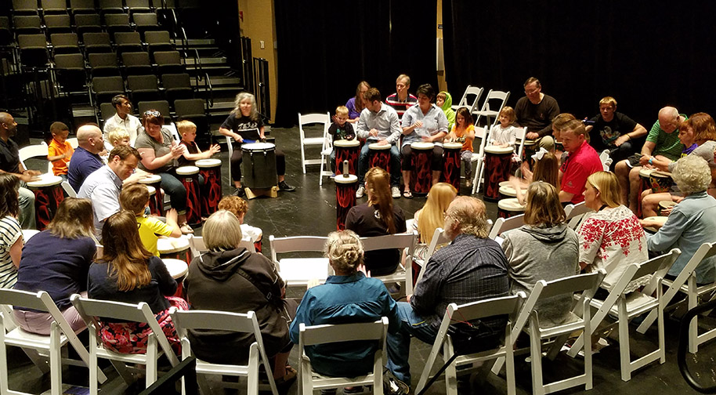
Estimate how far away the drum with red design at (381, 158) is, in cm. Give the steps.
Edges: (390, 144), (390, 173)
Actual size ≈ 31.8 cm
Size in the image = 173 - 144 = 29 px
Focal length ≈ 620 px
Distance from the camera = focal length × actual size / size in the image = 620 × 31.8 / 29 = 679.9 cm
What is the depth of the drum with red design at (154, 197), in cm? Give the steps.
Edges: (149, 173), (156, 215)
Actual size ≈ 37.9 cm
Size in the image = √((156 - 149)² + (215 - 173)²) = 43 px
Distance from the camera = focal length × actual size / size in the image = 620 × 37.9 / 43 = 546.5 cm
